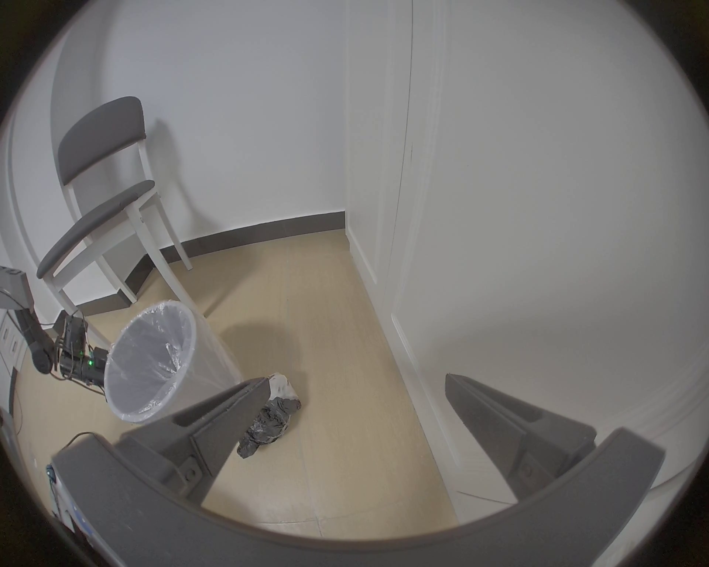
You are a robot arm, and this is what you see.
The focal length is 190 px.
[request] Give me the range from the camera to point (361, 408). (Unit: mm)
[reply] Point (361, 408) sits about 386 mm away.
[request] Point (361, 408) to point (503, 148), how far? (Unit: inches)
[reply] The distance is about 19.1 in.
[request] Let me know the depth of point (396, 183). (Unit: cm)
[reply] The depth is 26.5 cm.
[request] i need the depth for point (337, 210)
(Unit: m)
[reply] Close to 0.867 m.
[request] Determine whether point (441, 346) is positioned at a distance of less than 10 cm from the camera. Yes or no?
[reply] No
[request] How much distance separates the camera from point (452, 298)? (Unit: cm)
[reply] Around 19.6 cm.
